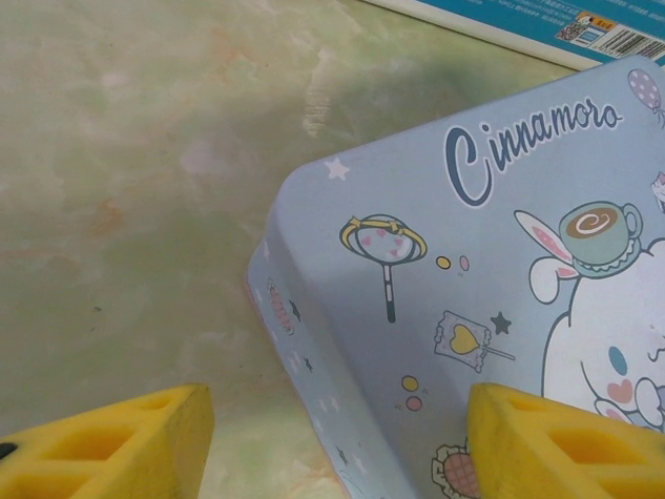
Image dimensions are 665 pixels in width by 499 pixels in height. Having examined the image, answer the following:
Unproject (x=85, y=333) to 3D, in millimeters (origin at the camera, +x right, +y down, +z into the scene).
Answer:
(-83, 28, 138)

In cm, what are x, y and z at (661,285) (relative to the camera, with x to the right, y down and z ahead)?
(10.4, 1.1, 12.8)

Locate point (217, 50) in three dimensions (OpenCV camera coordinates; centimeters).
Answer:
(-5.2, -9.0, 18.5)

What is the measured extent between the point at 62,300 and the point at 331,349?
101 mm

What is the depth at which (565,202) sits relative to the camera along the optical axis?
12.3cm

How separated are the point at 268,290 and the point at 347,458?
5.7 centimetres

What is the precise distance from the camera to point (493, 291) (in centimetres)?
10.6

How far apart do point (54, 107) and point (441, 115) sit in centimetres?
17.7

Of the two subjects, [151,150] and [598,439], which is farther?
[151,150]

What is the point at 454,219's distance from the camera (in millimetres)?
108

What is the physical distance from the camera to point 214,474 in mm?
139

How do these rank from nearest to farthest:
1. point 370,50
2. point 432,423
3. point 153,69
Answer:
point 432,423 → point 153,69 → point 370,50

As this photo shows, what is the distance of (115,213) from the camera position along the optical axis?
15.1cm

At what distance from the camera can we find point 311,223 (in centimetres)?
9.4

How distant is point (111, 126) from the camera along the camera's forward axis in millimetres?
160

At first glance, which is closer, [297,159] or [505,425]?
[505,425]

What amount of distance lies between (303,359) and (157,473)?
5.9 centimetres

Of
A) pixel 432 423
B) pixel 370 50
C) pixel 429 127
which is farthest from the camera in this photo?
pixel 370 50

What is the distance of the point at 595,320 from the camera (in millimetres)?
115

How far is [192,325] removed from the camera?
0.150 meters

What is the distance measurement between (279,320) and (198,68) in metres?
0.121

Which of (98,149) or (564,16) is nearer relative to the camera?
(98,149)

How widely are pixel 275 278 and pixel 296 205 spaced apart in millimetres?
29
